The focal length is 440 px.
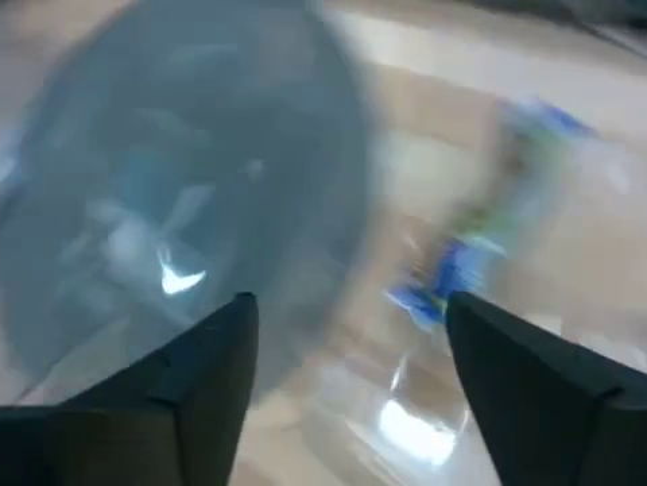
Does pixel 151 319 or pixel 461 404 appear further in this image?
pixel 151 319

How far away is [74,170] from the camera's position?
389 mm

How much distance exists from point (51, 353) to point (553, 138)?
1.276ft

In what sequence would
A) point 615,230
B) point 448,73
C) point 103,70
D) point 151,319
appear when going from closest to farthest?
point 615,230 < point 448,73 < point 151,319 < point 103,70

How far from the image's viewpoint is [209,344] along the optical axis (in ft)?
0.249

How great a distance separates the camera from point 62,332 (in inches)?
13.59

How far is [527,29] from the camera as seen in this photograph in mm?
276

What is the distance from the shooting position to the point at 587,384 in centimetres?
6.2

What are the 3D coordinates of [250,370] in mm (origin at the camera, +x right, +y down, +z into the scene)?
(-16, 28, 95)

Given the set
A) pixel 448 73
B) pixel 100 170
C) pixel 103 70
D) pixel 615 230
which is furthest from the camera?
pixel 103 70

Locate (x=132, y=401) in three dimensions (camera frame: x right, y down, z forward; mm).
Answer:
(-25, 21, 57)

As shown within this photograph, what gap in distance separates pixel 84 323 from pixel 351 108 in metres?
0.261

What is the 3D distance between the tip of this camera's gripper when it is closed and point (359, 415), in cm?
16.4

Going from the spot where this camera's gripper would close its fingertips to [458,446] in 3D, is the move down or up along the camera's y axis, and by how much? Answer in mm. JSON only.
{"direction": "down", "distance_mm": 89}

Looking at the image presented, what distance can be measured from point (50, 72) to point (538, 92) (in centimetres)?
45.2

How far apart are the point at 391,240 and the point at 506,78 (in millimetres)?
124

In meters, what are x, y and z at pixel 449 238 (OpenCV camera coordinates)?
(0.074, -0.003, 0.260)

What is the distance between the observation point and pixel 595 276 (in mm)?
228

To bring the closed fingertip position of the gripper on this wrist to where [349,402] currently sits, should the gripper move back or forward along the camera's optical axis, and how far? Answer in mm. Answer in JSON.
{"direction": "forward", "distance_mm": 146}

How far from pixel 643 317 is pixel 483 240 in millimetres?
87

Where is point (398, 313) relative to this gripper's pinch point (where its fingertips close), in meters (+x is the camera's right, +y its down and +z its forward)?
(0.034, 0.023, 0.149)

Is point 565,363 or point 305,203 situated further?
point 305,203

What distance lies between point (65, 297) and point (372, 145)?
27.3 cm

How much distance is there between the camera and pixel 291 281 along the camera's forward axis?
0.287 metres

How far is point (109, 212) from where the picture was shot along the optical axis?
1.181 ft

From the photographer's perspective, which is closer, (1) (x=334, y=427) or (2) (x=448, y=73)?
(1) (x=334, y=427)

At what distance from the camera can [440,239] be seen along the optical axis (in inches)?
10.30
